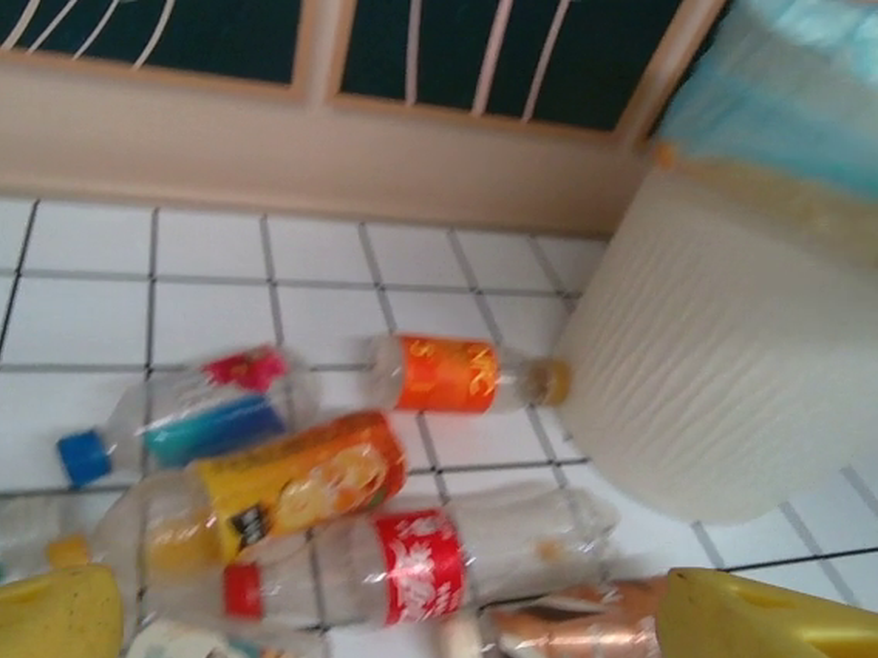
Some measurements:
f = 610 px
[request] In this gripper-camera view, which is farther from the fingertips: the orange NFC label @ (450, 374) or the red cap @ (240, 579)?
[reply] orange NFC label
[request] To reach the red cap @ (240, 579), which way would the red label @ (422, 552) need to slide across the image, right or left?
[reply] left
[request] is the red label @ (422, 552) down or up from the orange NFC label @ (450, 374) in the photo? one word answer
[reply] down
